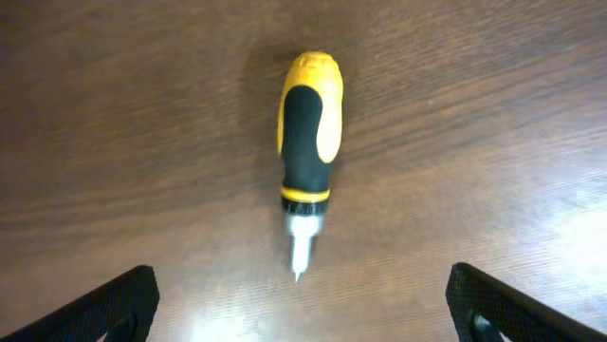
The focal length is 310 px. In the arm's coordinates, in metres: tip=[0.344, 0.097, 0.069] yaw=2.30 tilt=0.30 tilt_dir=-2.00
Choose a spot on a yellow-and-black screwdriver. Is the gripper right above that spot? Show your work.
Yellow-and-black screwdriver: pixel (313, 91)
Going straight down, the gripper lands at: (316, 219)
Error right in the image ≈ -0.001 m
Error up in the image ≈ 0.060 m
Image right, in the arm's axes = (cos(yaw), sin(yaw)) = (cos(2.30), sin(2.30)) = (-0.666, 0.746)
Image up, in the arm's axes = (-sin(yaw), cos(yaw)) = (-0.746, -0.666)
Move = error right × image right + error up × image up = -0.001 × (-0.666, 0.746) + 0.060 × (-0.746, -0.666) = (-0.044, -0.041) m
Target = tip + move = (0.344, 0.097) + (-0.044, -0.041) = (0.300, 0.056) m
Length of the move = √((-0.044)² + (-0.041)²) = 0.060 m
Lined up (within 0.02 m)? 0.060 ≥ 0.02, so no
